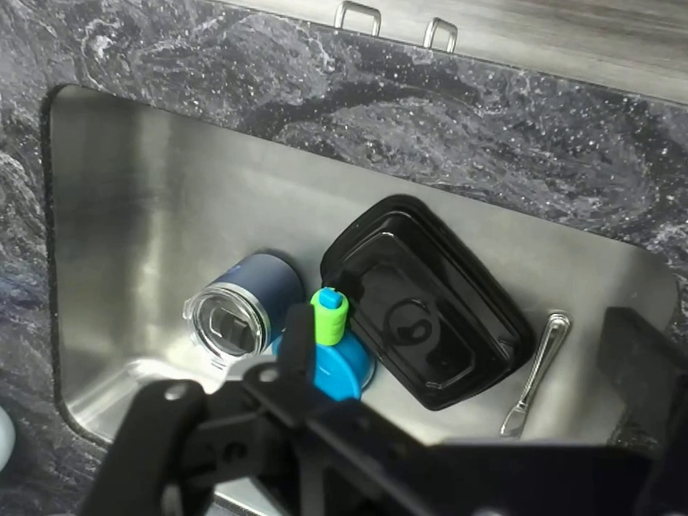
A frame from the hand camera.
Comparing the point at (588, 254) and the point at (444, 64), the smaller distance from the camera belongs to the point at (444, 64).
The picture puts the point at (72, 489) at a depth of 680 millimetres.
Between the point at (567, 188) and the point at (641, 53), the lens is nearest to the point at (567, 188).
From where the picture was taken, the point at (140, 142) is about 596 millimetres away.
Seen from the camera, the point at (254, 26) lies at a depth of 363 millimetres.
